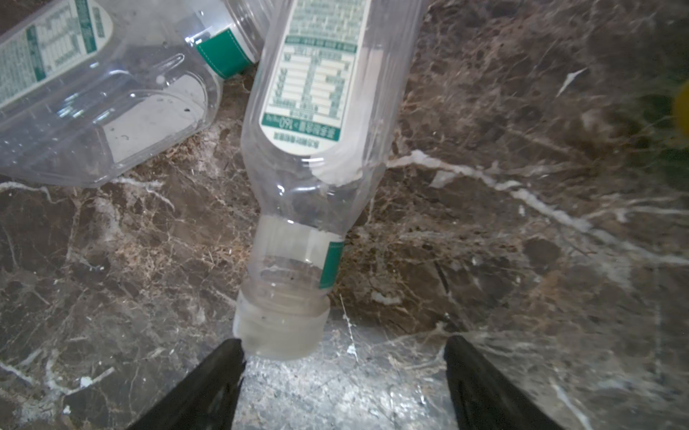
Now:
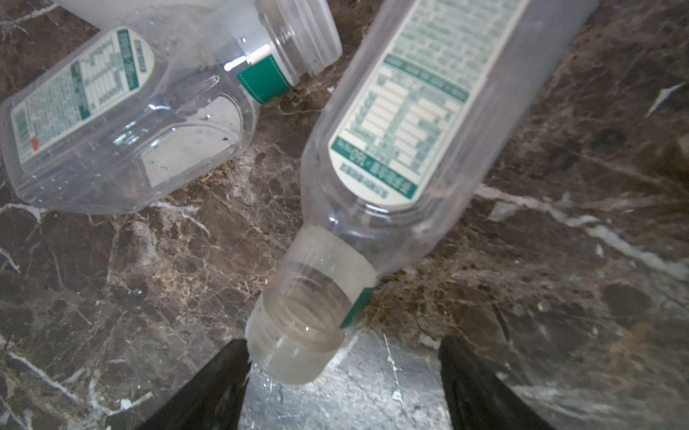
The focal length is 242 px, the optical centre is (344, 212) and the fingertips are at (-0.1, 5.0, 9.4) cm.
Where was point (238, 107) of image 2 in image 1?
[203, 85]
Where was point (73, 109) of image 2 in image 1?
[28, 71]
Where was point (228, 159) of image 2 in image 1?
[193, 134]
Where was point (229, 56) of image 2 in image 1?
[189, 28]
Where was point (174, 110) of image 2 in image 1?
[132, 74]
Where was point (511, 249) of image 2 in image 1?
[450, 211]
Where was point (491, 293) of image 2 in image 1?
[433, 251]
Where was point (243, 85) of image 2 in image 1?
[204, 58]
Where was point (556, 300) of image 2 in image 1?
[486, 254]
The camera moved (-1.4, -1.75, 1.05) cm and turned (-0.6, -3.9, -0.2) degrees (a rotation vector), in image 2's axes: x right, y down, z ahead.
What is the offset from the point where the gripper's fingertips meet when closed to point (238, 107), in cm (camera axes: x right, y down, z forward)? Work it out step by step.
In image 1: (203, 85)
Lens distortion: small, but non-square pixels can throw off triangulation
Depth ≈ 11.3 cm
Right of the camera ≈ -4.9 cm
Down from the camera ≈ -4.6 cm
From the fingertips = (right, down, depth) - fingertips = (-4.9, -4.6, 11.3) - (-0.1, 5.0, 9.4) = (-4.8, -9.6, 1.9) cm
Is that point where the fingertips would close? no
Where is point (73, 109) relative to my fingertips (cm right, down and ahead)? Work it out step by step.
In image 1: (28, 71)
Lens distortion: small, but non-square pixels can throw off triangulation
Depth ≈ 10.1 cm
Right of the camera ≈ -11.3 cm
Down from the camera ≈ -4.0 cm
From the fingertips = (right, down, depth) - fingertips = (-11.3, -4.0, 10.1) - (-0.1, 5.0, 9.4) = (-11.2, -9.0, 0.7) cm
Is that point where the fingertips would close? no
